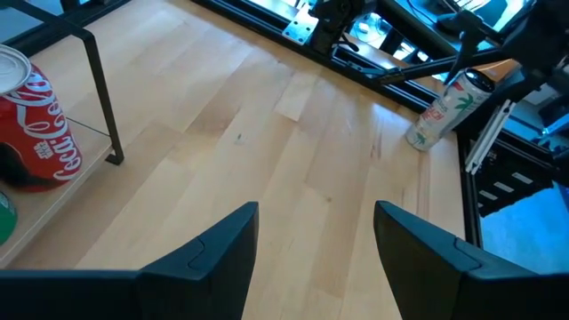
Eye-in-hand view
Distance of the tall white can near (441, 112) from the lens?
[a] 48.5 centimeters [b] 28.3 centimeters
[a] 48.5 centimeters
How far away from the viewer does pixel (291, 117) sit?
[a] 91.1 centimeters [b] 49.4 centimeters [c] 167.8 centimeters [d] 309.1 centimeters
[b] 49.4 centimeters
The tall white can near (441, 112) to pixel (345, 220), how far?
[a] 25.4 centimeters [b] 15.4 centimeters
[a] 25.4 centimeters
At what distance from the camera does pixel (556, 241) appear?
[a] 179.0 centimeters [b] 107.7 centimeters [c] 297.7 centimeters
[a] 179.0 centimeters
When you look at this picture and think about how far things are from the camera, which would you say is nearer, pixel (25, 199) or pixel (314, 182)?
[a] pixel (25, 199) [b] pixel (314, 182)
[a] pixel (25, 199)
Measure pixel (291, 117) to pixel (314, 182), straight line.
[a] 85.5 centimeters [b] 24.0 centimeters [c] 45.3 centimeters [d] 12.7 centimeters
[d] 12.7 centimeters
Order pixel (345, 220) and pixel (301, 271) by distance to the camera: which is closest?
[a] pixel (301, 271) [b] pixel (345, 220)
[a] pixel (301, 271)
